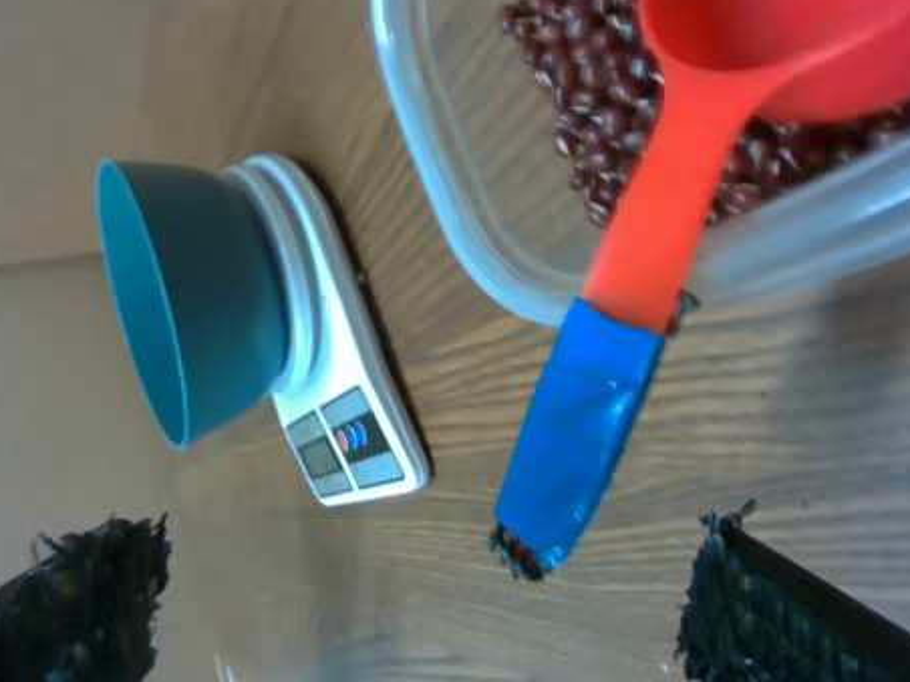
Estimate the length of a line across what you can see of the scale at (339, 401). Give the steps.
True size ≈ 21.0 cm
Edges: (248, 159), (375, 498)
Size in pixels = sqrt((375 - 248)^2 + (498 - 159)^2) = 362 px
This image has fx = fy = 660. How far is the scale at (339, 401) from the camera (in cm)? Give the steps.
Distance from the camera = focal length * true size / size in pixels = 660 * 21.0 / 362 = 38.3 cm
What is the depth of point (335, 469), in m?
0.410
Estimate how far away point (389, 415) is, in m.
0.336
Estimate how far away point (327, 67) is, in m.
0.343
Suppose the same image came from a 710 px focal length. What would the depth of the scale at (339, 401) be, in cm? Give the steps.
Distance from the camera = focal length * true size / size in pixels = 710 * 21.0 / 362 = 41.2 cm
